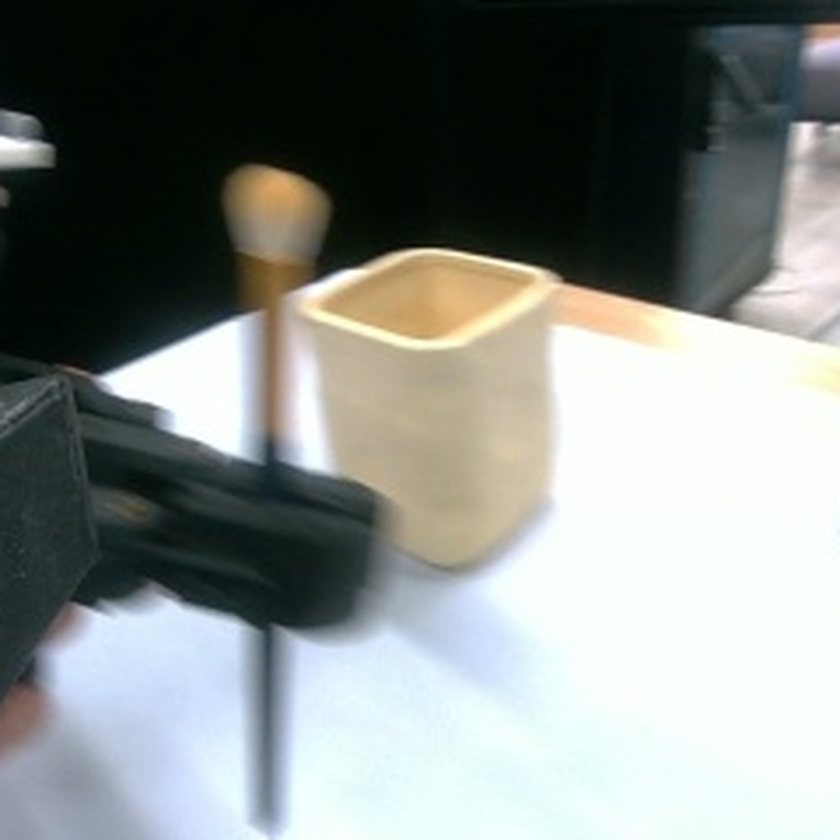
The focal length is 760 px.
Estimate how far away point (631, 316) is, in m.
0.561
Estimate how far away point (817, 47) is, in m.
2.968
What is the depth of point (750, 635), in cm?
28.2
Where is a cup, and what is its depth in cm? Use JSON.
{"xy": [432, 404], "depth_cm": 27.6}
